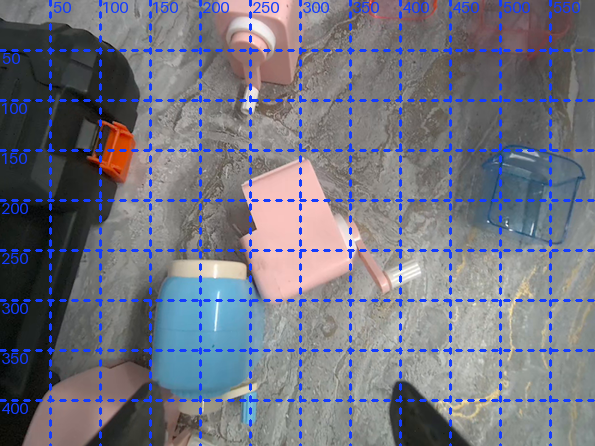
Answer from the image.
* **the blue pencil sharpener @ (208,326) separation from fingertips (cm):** 9.1
